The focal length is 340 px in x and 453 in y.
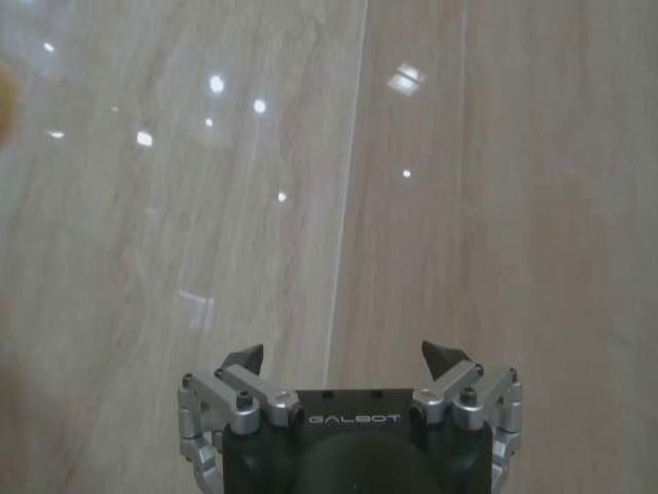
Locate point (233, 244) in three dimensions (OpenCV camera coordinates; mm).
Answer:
(-130, -12, 434)

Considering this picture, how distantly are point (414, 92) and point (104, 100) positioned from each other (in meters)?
0.403

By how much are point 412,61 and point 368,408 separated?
459mm

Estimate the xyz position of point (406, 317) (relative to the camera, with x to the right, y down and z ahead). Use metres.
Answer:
(0.087, 0.054, 0.391)

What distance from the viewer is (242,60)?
0.497 metres

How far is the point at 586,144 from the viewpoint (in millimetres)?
230

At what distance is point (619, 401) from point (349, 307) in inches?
12.78

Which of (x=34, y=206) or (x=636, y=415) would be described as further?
(x=34, y=206)

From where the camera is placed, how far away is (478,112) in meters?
0.339

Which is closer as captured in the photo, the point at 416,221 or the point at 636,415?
the point at 636,415

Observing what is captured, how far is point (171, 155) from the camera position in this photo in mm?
425

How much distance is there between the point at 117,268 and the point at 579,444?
1.440 feet

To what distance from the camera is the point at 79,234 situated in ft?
1.203

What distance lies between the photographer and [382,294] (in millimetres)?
447

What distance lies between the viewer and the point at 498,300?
27.6cm

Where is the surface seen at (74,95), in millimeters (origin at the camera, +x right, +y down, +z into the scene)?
(-311, -145, 393)

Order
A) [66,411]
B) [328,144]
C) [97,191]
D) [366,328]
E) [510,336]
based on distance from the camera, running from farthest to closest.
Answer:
[328,144]
[366,328]
[97,191]
[66,411]
[510,336]

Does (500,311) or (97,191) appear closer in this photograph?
(500,311)

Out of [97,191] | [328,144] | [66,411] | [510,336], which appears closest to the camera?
[510,336]

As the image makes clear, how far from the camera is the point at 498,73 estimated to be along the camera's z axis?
12.70 inches

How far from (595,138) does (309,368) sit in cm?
34.6

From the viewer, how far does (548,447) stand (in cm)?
21.9

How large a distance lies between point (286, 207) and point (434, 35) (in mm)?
267
